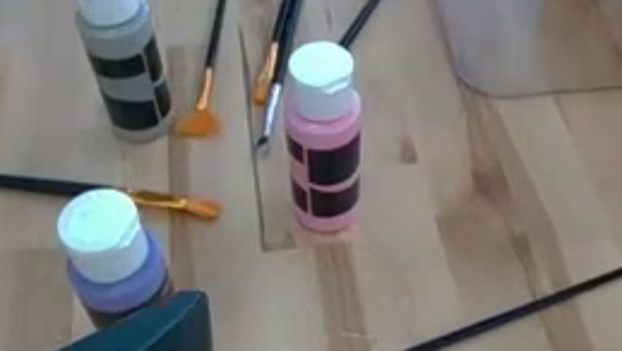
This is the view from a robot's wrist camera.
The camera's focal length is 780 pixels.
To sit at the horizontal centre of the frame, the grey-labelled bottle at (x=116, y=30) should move right.
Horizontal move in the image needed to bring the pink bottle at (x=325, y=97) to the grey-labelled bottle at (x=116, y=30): left.
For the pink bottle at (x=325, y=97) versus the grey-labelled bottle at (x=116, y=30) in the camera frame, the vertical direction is down.
